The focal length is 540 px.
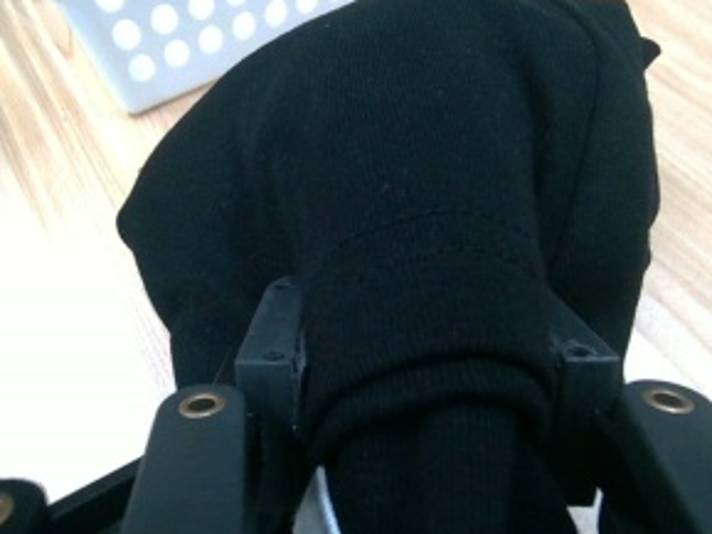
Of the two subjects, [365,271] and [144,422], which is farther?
[144,422]

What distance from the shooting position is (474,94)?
9.1 centimetres

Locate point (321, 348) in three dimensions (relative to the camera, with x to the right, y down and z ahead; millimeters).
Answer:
(-5, 12, 76)

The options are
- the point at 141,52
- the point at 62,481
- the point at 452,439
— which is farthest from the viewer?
the point at 141,52

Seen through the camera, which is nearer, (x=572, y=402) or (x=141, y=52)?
(x=572, y=402)

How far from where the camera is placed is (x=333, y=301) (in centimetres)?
7.8

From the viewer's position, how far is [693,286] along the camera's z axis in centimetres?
18.4

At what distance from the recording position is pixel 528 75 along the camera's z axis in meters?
0.105

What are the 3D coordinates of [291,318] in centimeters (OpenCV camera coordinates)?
(-1.0, 0.8, 8.6)

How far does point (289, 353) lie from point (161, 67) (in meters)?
0.180

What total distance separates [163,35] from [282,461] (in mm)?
185

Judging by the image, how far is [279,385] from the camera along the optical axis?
0.075 meters

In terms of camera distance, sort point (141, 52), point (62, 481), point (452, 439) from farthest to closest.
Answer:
1. point (141, 52)
2. point (62, 481)
3. point (452, 439)

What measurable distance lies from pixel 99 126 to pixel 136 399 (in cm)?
12.5

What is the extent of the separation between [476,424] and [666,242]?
0.536 ft

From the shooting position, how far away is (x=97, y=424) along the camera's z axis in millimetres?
164

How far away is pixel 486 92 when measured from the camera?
0.303ft

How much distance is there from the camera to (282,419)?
0.076 metres

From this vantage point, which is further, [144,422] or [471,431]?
[144,422]

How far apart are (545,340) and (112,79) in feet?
0.655

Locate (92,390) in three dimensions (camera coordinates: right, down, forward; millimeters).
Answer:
(-84, 39, 170)

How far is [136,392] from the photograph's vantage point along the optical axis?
0.169m

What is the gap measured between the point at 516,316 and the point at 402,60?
50 mm
